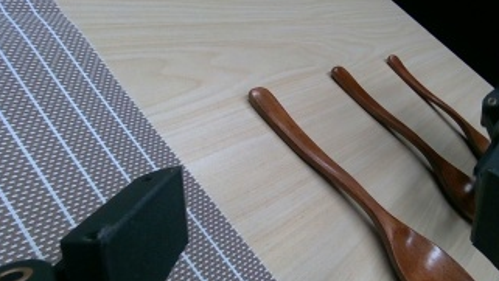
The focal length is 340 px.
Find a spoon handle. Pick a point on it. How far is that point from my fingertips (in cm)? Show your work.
Where the fingertips would meet: pixel (328, 182), depth ≈ 11.4 cm
Spoon handle: pixel (265, 101), depth ≈ 20.9 cm
Forward = object depth - fingertip depth = 20.9 - 11.4 = 9.5 cm
Right of the fingertips ≈ -3.1 cm
Down from the fingertips ≈ -4.4 cm
Distance = √(forward² + right² + down²) = √(9.5² + (-3.1)² + (-4.4)²) = 10.9 cm
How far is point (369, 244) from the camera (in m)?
0.182
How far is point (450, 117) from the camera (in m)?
0.348
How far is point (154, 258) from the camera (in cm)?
7.5
